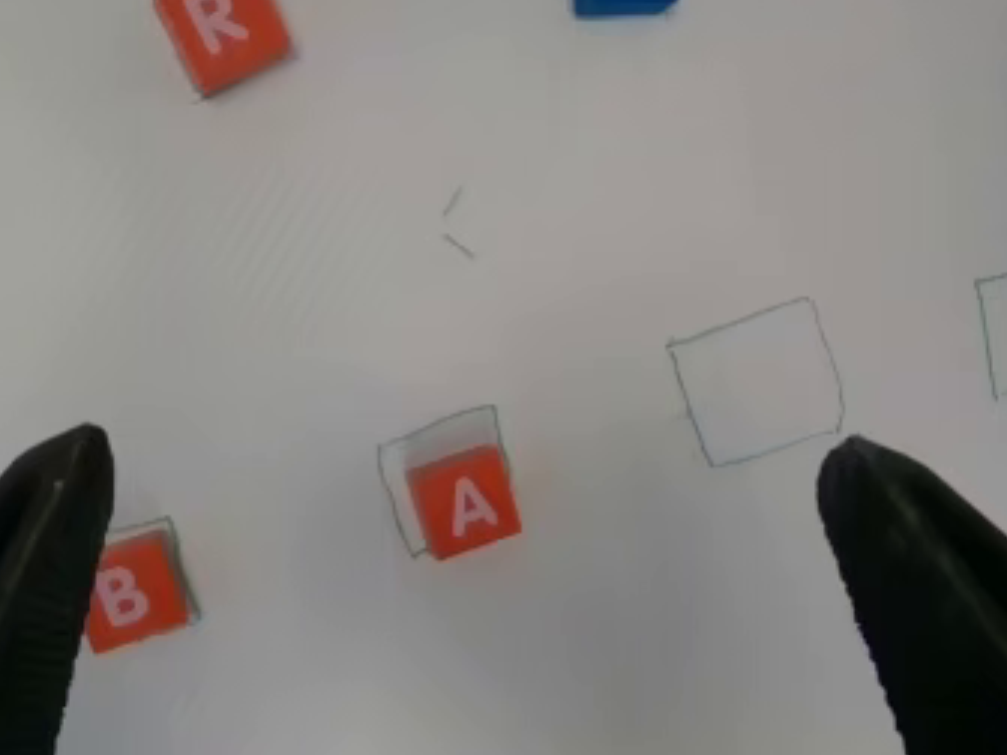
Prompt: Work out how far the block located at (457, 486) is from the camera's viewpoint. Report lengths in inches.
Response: It's about 12.2 inches away.

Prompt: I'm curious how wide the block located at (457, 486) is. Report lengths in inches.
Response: Approximately 1.2 inches.

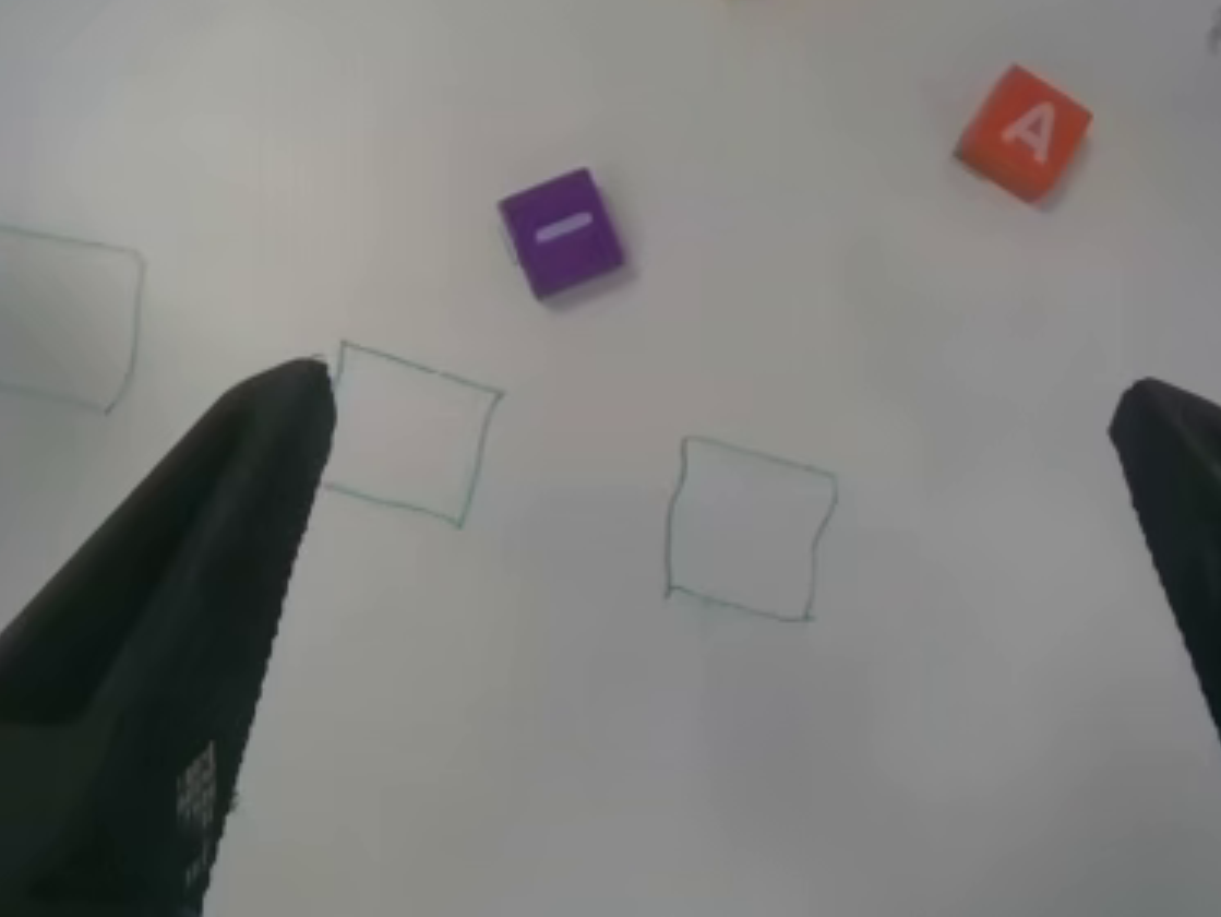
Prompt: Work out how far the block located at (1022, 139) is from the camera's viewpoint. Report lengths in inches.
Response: It's about 12.8 inches away.

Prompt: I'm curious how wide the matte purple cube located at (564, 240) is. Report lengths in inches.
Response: Approximately 1.1 inches.

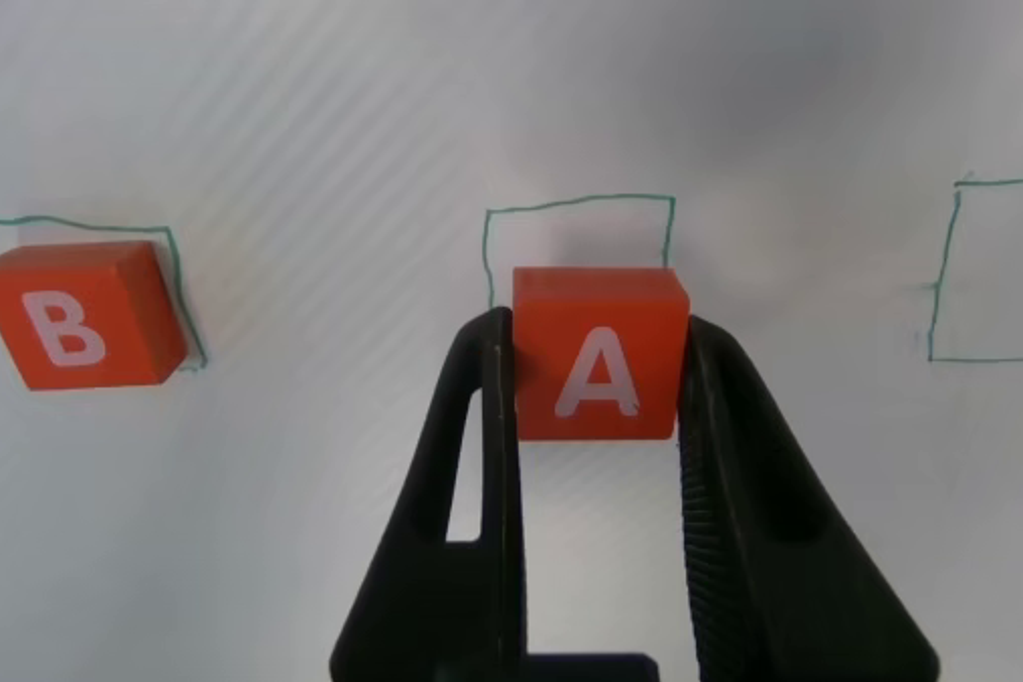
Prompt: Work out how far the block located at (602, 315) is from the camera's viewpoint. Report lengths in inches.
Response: It's about 4.4 inches away.

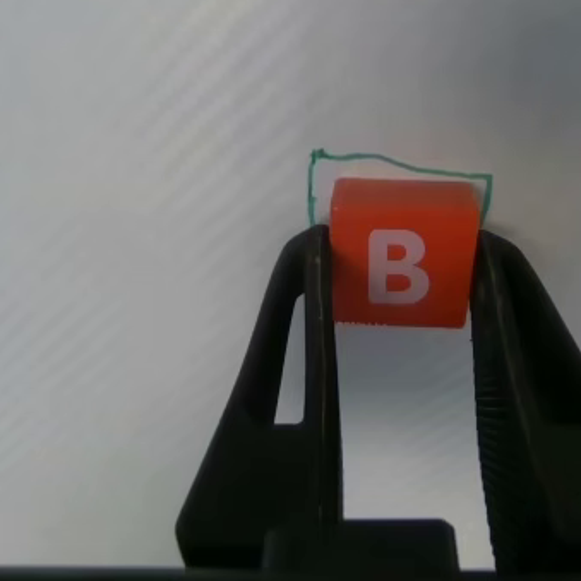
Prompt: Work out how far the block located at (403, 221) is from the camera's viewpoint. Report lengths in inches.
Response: It's about 4.3 inches away.

